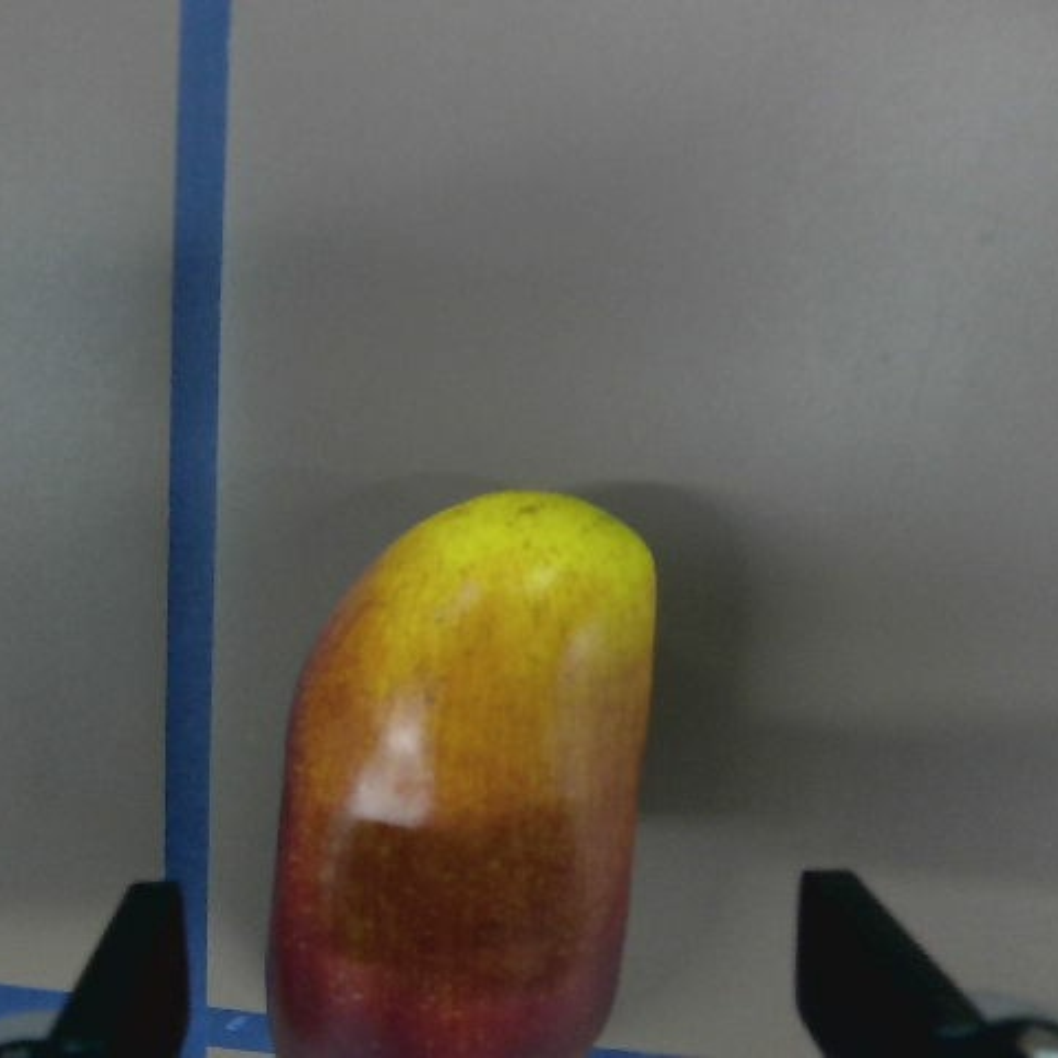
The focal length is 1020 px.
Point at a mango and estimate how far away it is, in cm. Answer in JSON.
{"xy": [466, 737], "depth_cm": 15.4}
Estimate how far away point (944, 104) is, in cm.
17.9
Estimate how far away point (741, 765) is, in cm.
20.2
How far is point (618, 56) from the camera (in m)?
0.183
